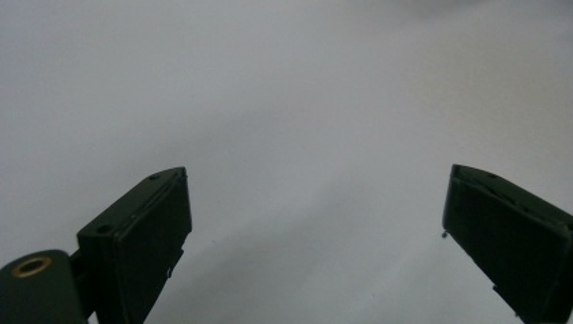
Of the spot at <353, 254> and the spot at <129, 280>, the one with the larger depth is the spot at <353, 254>.
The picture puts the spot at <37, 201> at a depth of 13.2 cm.
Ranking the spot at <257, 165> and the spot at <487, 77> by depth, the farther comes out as the spot at <487, 77>.
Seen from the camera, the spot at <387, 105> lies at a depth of 19.9 cm.
